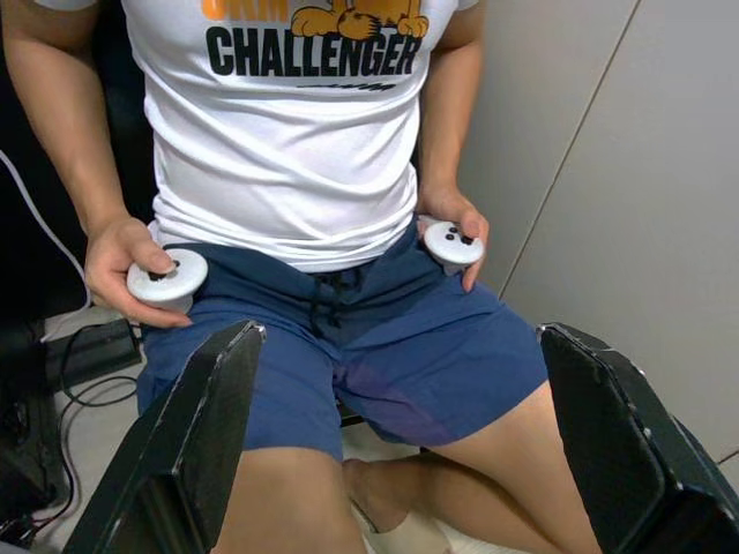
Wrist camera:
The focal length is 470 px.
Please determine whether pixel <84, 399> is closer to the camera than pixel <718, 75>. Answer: no
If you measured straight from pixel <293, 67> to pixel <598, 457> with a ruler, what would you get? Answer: 38 centimeters
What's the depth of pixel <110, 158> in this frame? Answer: 48 centimeters
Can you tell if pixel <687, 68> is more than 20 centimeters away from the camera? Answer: yes
